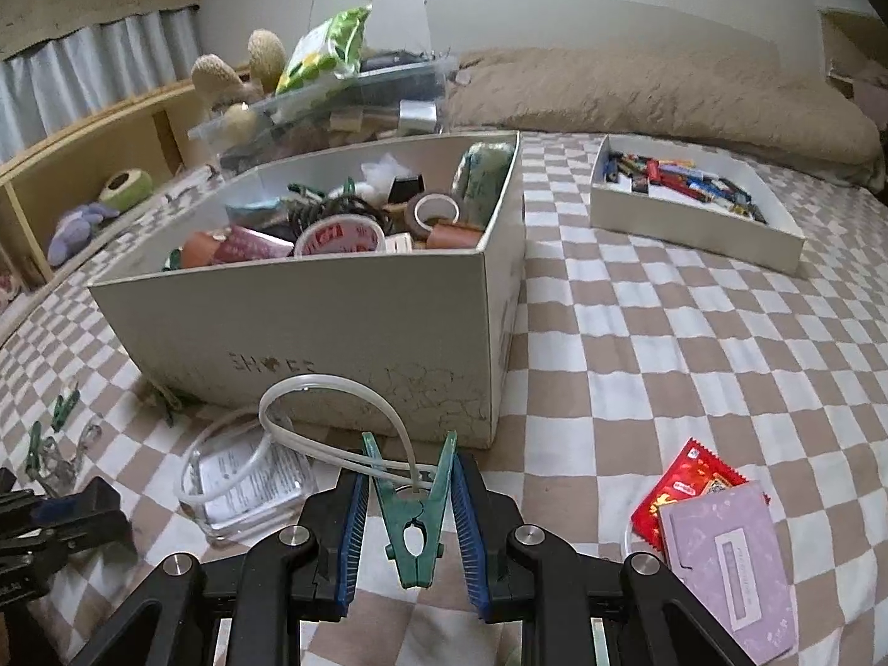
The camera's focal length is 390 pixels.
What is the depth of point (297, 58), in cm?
37.4
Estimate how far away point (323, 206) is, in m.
0.240
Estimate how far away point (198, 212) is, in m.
0.329
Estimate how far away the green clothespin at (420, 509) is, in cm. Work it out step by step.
Physical span ~ 2.0 cm
Edges: (379, 504), (444, 512)
Span in the image = sqrt((444 - 379)**2 + (512 - 504)**2) = 65 px
Distance = focal length * physical span / span in the image = 390 * 2.0 / 65 = 12.0 cm
